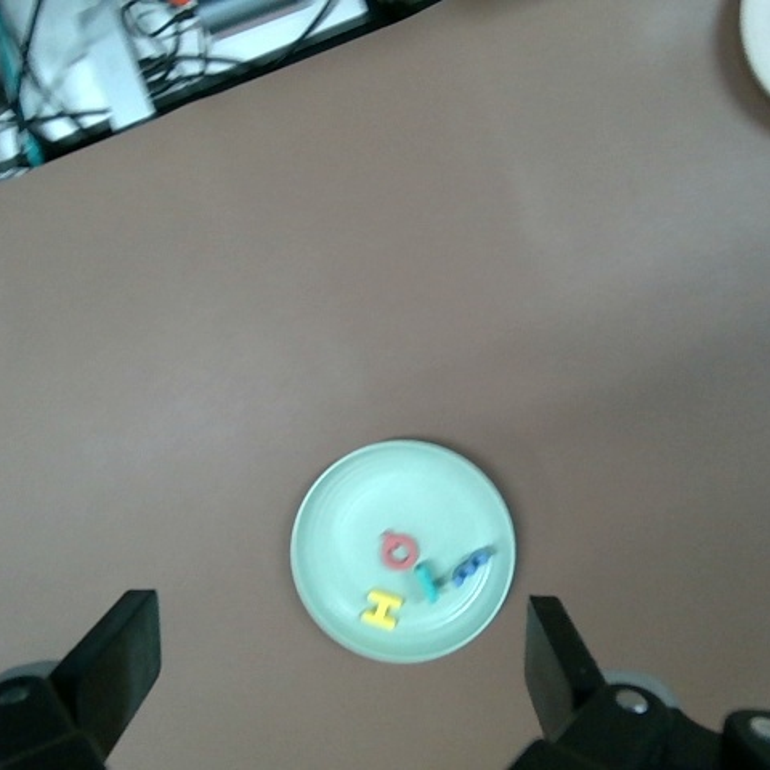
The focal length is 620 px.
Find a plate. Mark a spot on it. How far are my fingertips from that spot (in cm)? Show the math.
Where the fingertips would meet: pixel (344, 627), depth ≈ 16.4 cm
Plate: pixel (398, 504), depth ≈ 58.0 cm
Ahead = object depth - fingertip depth = 58.0 - 16.4 = 41.6 cm
Right of the fingertips ≈ 2.4 cm
Down from the fingertips ≈ 4.3 cm
Straight-line distance = √(ahead² + right² + down²) = √(41.6² + 2.4² + 4.3²) = 41.9 cm
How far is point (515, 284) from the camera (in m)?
0.574
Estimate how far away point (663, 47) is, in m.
0.565
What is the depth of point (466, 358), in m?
0.577
